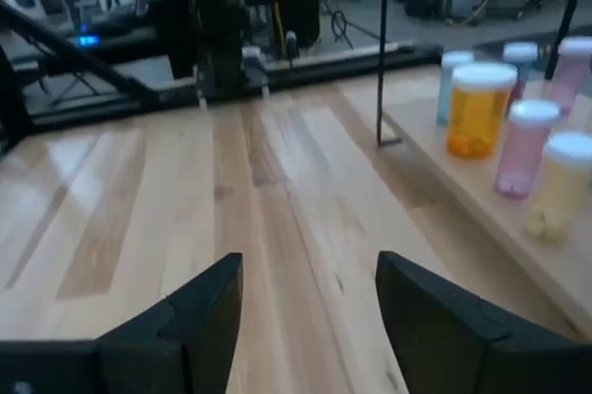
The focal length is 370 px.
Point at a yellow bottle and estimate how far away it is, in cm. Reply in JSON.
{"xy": [483, 79], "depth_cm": 26.8}
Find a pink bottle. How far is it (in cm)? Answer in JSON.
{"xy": [534, 113], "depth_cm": 22.5}
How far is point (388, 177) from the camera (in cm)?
38.2
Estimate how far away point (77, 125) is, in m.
0.627
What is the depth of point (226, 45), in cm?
59.0
